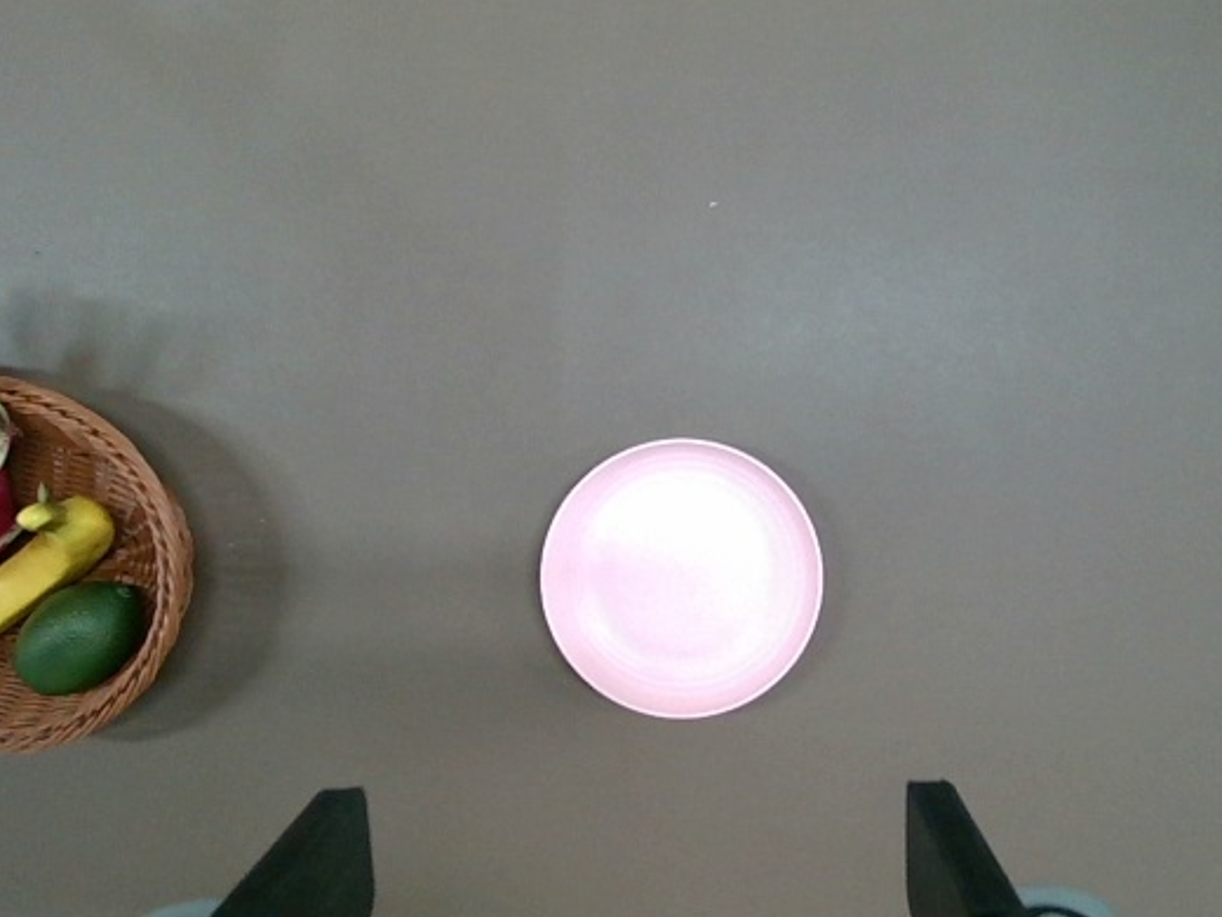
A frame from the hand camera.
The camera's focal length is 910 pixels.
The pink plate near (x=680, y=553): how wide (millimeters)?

196 millimeters

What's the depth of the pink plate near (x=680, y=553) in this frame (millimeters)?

651 millimeters

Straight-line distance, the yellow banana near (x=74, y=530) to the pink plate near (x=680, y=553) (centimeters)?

39 centimeters

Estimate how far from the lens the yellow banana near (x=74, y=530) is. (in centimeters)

57 centimeters

